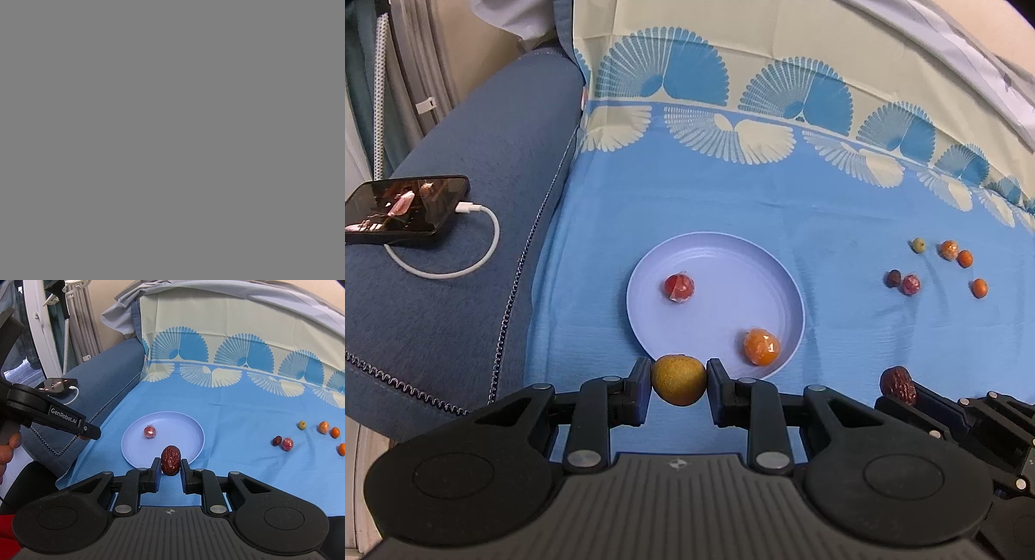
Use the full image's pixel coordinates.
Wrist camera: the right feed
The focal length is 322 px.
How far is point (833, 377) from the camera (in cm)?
32.6
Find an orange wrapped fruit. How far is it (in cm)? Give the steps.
Position in the image: (762, 347)
Edges: (752, 364), (768, 332)
Apparent span = √((768 − 752)² + (364 − 332)²) = 36 px
True span ≈ 3.7 cm
Depth = focal length × true span ÷ apparent span = 322 × 3.7 ÷ 36 = 33.1 cm
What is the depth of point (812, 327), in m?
0.361
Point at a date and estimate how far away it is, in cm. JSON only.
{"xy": [898, 384], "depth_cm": 15.5}
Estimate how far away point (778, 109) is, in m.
0.592
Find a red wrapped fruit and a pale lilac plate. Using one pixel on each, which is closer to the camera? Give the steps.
Red wrapped fruit: pixel (680, 287), depth ≈ 35.2 cm
Pale lilac plate: pixel (733, 276), depth ≈ 38.9 cm
Comparison: 35.2 < 38.9
Closer: red wrapped fruit
